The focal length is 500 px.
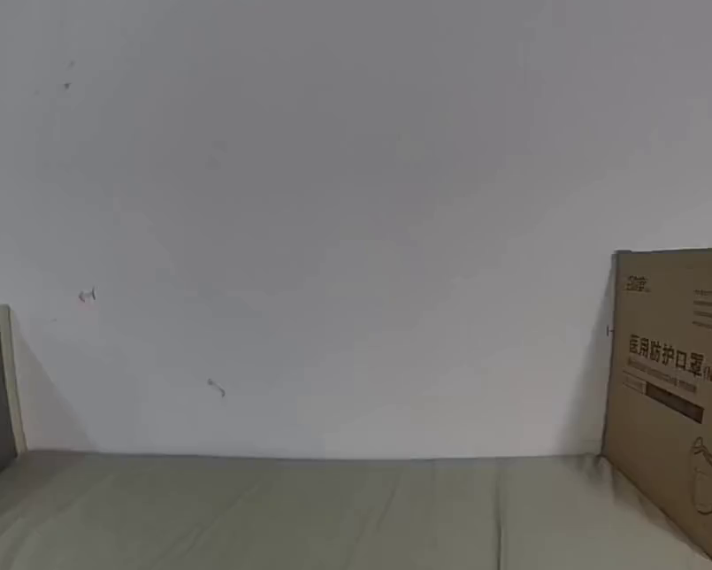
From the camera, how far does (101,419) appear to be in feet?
3.74

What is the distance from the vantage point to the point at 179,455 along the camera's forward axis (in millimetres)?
1132

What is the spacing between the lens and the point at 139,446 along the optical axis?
1.14m

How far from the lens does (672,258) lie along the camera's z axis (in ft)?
2.72

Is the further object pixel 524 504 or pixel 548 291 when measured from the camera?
pixel 548 291

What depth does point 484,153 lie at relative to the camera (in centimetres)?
108.1

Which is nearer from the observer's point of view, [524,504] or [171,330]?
[524,504]

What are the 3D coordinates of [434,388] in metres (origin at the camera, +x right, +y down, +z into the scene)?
(0.176, 0.230, 1.102)

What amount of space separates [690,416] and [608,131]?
68.2 centimetres

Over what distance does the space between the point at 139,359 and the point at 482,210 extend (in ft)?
2.84

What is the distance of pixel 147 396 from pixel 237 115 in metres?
0.68

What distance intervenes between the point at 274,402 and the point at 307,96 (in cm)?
69.5

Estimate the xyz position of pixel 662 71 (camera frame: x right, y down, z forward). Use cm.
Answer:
(73.5, -56.5, 103.7)

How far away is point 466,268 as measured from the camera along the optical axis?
1092 millimetres

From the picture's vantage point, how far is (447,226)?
1.09 metres

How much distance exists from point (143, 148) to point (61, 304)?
16.89 inches

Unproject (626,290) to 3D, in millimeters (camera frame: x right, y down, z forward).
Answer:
(603, -3, 1020)

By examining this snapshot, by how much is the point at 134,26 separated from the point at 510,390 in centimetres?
128.5

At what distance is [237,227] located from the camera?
111.3 centimetres

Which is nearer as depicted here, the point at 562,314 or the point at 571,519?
the point at 571,519

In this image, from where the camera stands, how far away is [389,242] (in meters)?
1.10
